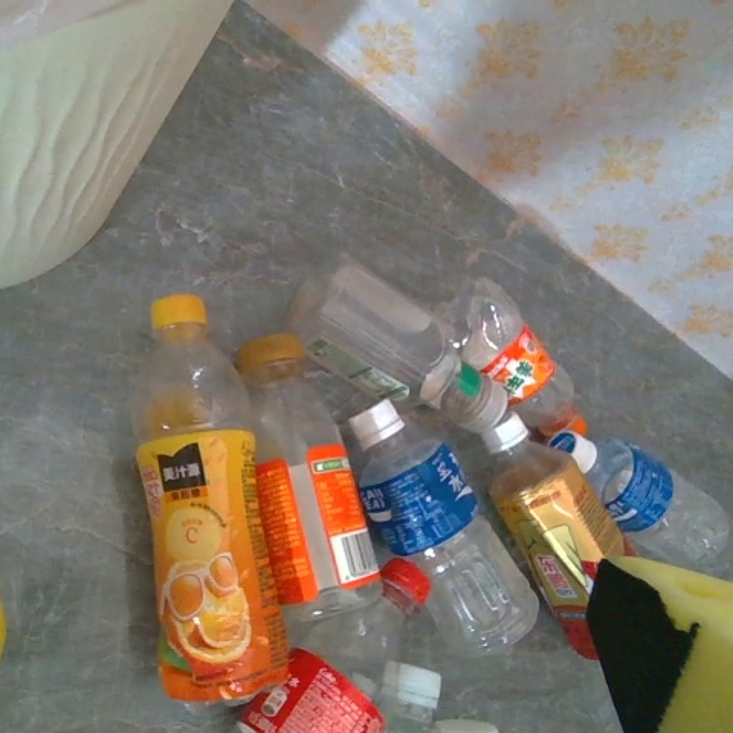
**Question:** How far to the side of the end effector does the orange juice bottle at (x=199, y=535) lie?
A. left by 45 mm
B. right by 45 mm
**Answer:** A

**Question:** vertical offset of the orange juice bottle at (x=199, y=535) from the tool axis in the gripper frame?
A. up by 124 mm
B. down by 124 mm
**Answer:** B

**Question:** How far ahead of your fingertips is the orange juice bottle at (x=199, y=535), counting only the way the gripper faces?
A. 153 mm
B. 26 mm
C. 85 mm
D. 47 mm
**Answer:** A

